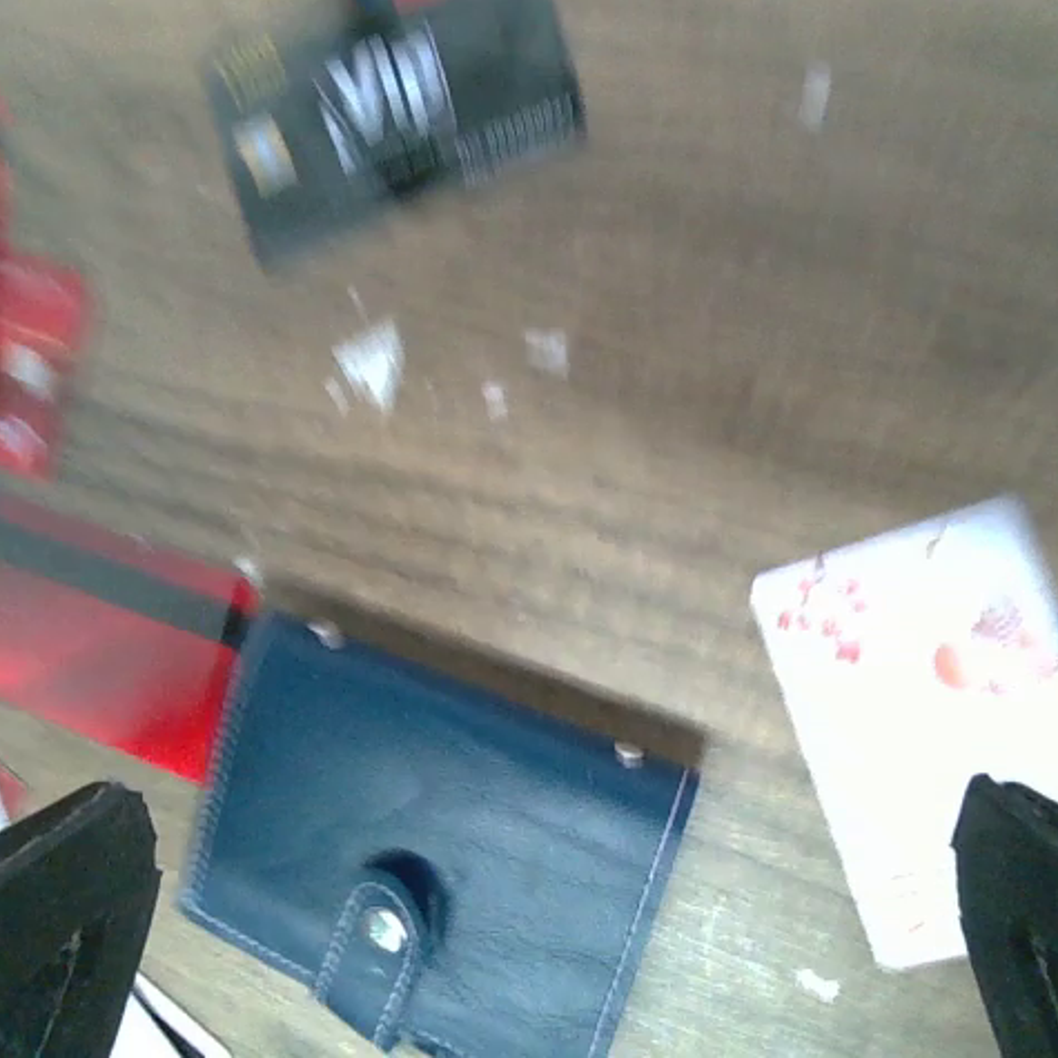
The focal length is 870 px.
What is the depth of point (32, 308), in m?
0.22
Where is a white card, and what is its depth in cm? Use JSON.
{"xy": [934, 747], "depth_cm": 17.5}
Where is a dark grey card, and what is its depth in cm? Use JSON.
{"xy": [399, 101], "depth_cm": 19.7}
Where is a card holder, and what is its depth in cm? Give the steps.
Location: (444, 869)
Endpoints: (212, 787), (646, 938)
Size in the image = sqrt((646 - 212)^2 + (938 - 787)^2) = 460 px
Real size: about 10.2 cm
Depth = focal length * real size / size in the image = 870 * 10.2 / 460 = 19.3 cm
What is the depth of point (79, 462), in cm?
22.2
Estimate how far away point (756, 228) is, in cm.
18.0
